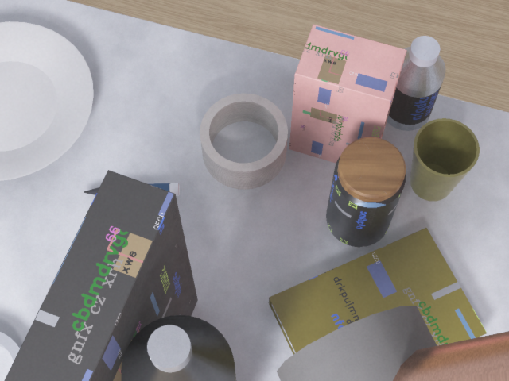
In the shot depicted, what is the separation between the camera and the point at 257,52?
3.541 ft

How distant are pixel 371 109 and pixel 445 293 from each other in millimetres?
211

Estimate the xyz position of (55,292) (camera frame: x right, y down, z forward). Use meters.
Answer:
(-0.146, 0.075, 0.660)

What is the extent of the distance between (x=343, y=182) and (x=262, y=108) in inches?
7.02

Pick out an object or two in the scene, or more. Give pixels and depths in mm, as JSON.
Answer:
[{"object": "box", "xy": [341, 91], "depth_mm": 875}, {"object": "jar", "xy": [365, 191], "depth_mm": 856}]

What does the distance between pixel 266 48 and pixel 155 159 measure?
88.4 centimetres

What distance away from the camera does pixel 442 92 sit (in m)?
1.82

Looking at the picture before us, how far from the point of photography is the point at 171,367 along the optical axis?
617 millimetres

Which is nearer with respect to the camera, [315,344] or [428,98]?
[315,344]

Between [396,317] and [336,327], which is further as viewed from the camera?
[336,327]

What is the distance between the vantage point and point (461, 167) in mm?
972

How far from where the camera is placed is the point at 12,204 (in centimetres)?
100.2

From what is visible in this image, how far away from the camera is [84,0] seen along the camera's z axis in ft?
6.26

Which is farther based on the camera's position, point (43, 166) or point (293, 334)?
point (43, 166)

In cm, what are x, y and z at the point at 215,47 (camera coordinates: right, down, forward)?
(-4.6, -17.2, 108.2)

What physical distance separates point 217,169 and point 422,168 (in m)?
0.22

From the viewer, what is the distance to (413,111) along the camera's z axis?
0.99 metres

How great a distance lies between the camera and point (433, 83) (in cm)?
95.1
